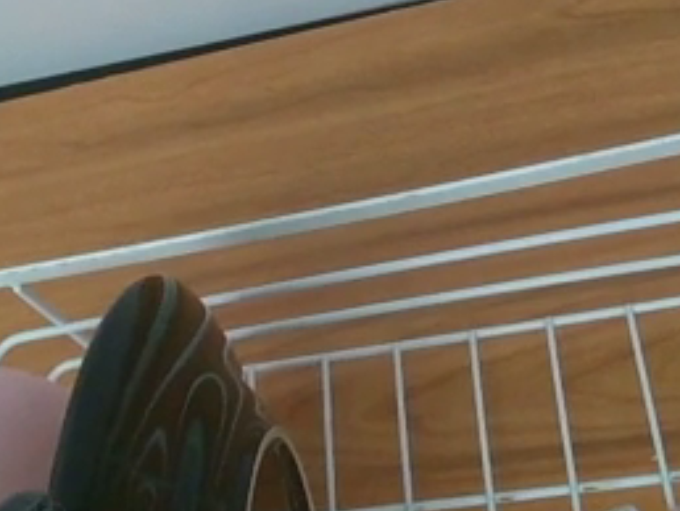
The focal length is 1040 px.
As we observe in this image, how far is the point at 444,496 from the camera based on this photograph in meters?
0.398

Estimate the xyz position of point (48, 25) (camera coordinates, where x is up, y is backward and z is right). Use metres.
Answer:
(0.118, -0.521, -0.148)

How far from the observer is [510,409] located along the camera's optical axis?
0.402m

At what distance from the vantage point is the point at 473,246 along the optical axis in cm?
43.5

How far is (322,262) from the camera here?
1.490ft

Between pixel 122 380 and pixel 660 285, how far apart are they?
0.784 ft

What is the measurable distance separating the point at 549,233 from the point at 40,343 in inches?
9.39

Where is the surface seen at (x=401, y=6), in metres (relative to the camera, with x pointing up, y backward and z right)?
(0.124, -0.507, 0.031)

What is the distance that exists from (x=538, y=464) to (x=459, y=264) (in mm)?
89

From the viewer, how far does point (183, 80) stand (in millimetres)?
518

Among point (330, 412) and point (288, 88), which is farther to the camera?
point (288, 88)

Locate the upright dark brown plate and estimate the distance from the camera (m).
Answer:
[170, 435], 0.245 m

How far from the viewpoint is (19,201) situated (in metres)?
0.521

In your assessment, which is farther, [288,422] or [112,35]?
[112,35]

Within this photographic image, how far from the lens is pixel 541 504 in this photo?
15.16 inches

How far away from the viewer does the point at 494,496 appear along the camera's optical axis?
0.388m

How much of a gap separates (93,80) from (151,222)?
0.319ft
